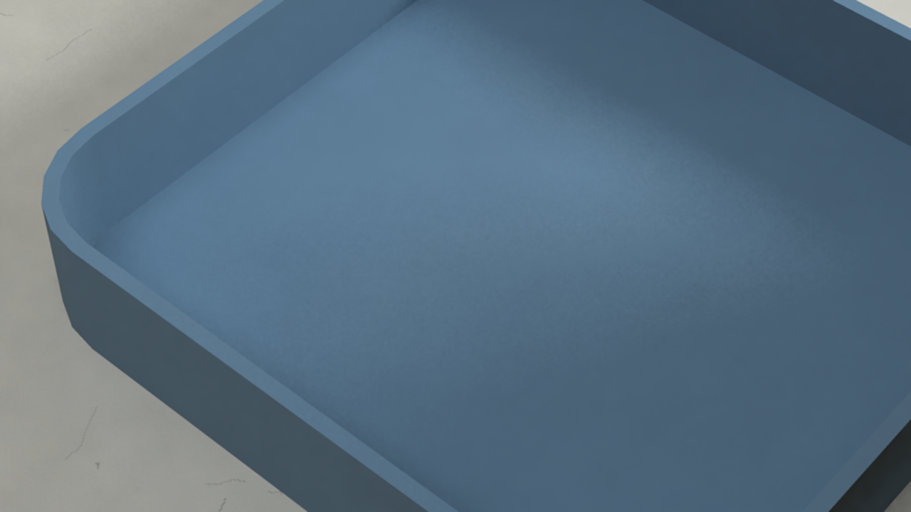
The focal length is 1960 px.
The point at (712, 90) and the point at (289, 492) differ in depth, and the closer of them is the point at (289, 492).
A string stretched from the point at (509, 212) to the point at (655, 289) would measure 6.8 centimeters.
The estimated distance from the point at (401, 342) to the point at (289, 492) is 7.8 centimeters.
